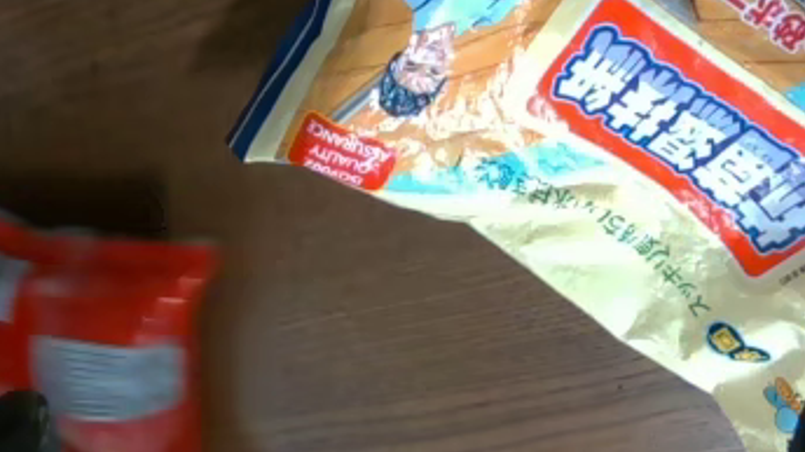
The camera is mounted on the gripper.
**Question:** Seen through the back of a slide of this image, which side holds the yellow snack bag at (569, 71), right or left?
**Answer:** left

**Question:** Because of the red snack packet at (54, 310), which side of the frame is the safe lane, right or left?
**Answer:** right

